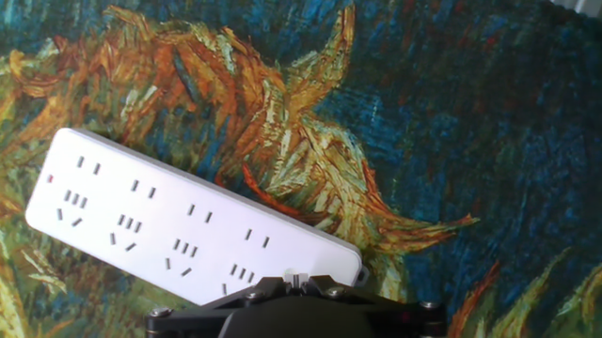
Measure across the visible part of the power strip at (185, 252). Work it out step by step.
Physical size ≈ 7.6 cm
Edges: (169, 291), (215, 185)
Size in the image = √((215 − 169)² + (291 − 185)²) = 116 px
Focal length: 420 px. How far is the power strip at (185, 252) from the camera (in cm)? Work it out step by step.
Depth = focal length × physical size / size in the image = 420 × 7.6 / 116 = 27.5 cm
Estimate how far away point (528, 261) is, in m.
0.289
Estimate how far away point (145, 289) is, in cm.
31.7
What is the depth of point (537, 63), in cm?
28.7
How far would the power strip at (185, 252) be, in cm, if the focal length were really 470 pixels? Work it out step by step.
Depth = focal length × physical size / size in the image = 470 × 7.6 / 116 = 30.8 cm
